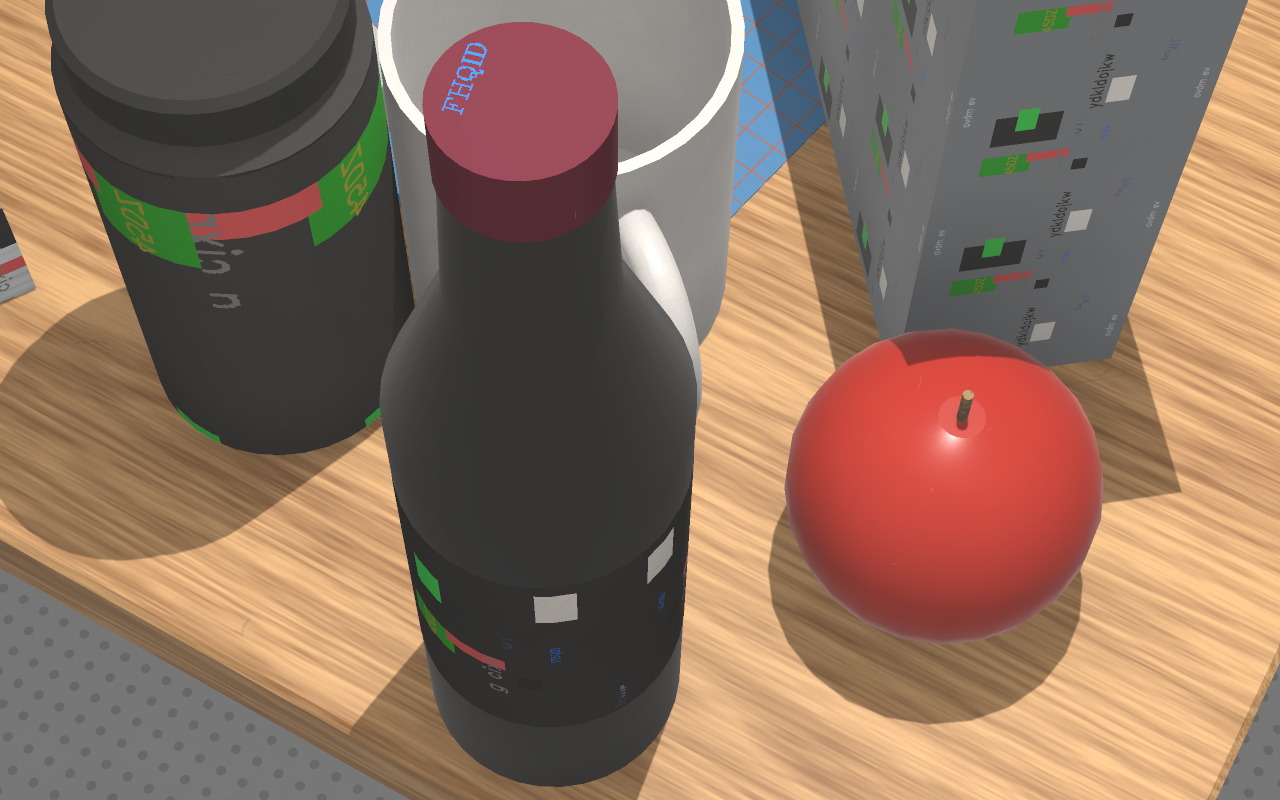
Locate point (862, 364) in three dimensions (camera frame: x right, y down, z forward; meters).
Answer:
(0.051, -0.008, 0.527)

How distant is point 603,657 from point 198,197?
4.99 inches

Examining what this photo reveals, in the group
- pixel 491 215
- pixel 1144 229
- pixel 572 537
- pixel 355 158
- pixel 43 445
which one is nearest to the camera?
pixel 491 215

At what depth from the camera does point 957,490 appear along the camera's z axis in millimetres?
503

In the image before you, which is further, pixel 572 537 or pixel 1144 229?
pixel 1144 229

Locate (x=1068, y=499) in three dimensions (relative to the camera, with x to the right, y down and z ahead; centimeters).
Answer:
(9.6, 2.2, 51.1)

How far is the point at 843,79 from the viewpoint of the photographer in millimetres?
596

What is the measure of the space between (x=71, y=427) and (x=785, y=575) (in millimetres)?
186

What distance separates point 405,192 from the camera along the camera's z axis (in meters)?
0.543

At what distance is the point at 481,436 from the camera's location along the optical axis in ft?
1.320

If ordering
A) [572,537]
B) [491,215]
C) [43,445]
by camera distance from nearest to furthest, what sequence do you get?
[491,215] → [572,537] → [43,445]

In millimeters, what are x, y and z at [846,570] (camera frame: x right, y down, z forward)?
(47, 39, 518)

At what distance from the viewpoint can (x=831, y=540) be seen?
1.697ft

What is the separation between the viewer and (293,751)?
4.070 feet

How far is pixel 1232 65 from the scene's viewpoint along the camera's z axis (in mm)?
641

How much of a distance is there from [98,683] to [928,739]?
2.646ft

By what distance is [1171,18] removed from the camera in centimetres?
46.6

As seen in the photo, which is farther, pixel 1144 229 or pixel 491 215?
pixel 1144 229

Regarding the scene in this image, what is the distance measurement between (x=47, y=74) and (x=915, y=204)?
0.840 ft

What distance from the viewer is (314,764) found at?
1237 millimetres

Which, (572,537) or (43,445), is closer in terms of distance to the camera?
(572,537)

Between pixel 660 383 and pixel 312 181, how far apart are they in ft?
0.352

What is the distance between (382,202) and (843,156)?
0.149 m
